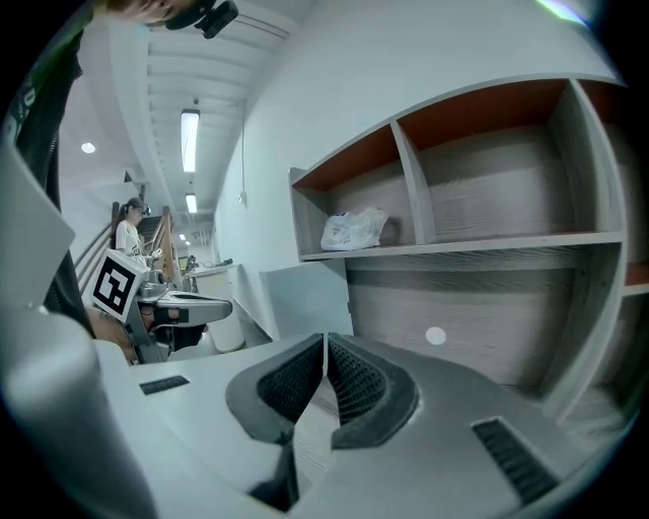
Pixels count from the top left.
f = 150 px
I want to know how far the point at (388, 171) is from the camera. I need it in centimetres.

33.7 cm

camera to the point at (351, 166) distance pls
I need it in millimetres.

343 mm

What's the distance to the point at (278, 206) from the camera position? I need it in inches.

31.1 in

